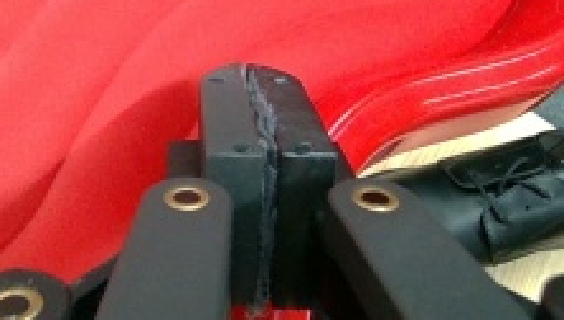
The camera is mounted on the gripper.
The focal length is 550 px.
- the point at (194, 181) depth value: 7.3 cm.
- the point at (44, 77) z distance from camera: 9.0 cm.
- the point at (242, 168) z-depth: 7.7 cm.
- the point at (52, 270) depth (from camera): 9.0 cm.
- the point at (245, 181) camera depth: 7.8 cm.
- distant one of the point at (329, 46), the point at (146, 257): The point at (329, 46).
